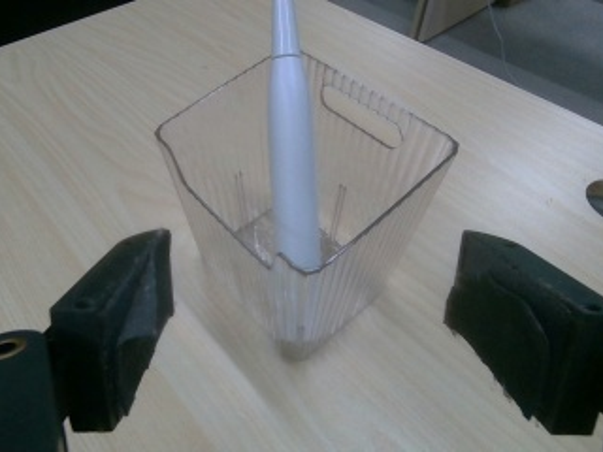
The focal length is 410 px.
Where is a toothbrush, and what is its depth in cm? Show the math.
Pixel: (293, 177)
Edges: (271, 137), (312, 134)
Size in pixels = √((312 - 271)² + (137 - 134)²) = 41 px
Actual size ≈ 2.1 cm
Depth = focal length · actual size / size in pixels = 410 · 2.1 / 41 = 21.0 cm
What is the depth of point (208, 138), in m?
0.222
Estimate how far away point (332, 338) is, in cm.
24.0
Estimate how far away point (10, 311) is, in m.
0.252
